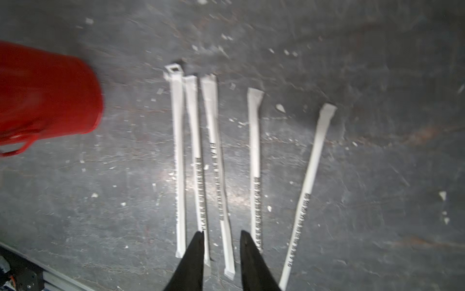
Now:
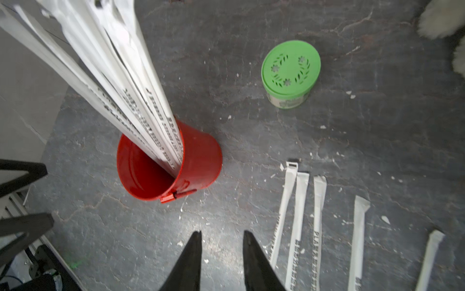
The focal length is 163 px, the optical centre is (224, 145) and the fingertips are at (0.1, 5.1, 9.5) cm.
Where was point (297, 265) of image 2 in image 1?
[201, 182]
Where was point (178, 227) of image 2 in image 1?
[86, 179]
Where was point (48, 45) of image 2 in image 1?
out of view
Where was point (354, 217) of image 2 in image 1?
[249, 115]
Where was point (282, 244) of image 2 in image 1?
[186, 165]
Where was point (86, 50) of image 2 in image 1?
out of view
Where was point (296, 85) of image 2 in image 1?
out of view
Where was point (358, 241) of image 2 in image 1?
[253, 140]
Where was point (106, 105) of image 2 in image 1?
out of view
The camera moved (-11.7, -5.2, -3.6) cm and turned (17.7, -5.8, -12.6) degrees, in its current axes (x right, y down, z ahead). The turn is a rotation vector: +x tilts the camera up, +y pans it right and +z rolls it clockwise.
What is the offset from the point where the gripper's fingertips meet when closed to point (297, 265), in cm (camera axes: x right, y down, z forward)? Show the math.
Match in image 1: (201, 182)
Lens distortion: small
With the camera's turn undone = (201, 182) rotated by (-17.7, 5.8, 12.6) degrees = (202, 235)
Parallax in x = 202 - 297 = -95 px
Pixels from centre = 202 - 224 = -22 px
Depth = (focal length × move right - pixels from centre × move ahead) / parallax = (163 × (-11.7) - (-22) × (-3.6)) / (-95) = (-1907.1 - 79.2) / (-95) = -1986.3 / (-95) = 20.9 cm
Right of the camera ≈ 9.4 cm
Down from the camera ≈ 14.4 cm
From the fingertips = (right, down, depth) - fingertips = (9.4, 14.4, 20.9) - (0.1, 5.1, 9.5) = (9.3, 9.3, 11.4) cm
Between the fingers? no
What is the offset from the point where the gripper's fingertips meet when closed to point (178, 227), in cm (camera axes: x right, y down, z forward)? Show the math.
Match in image 1: (86, 179)
Lens distortion: small
With the camera's turn undone = (86, 179) rotated by (-17.7, 5.8, 12.6) degrees = (93, 200)
Parallax in x = 93 - 178 = -85 px
Pixels from centre = 93 - 224 = -131 px
Depth = (focal length × move right - pixels from centre × move ahead) / parallax = (163 × (-11.7) - (-131) × (-3.6)) / (-85) = (-1907.1 - 471.6) / (-85) = -2378.7 / (-85) = 28.0 cm
Right of the camera ≈ -7.7 cm
Down from the camera ≈ 13.1 cm
From the fingertips = (right, down, depth) - fingertips = (-7.7, 13.1, 28.0) - (0.1, 5.1, 9.5) = (-7.8, 8.0, 18.5) cm
Between the fingers? no
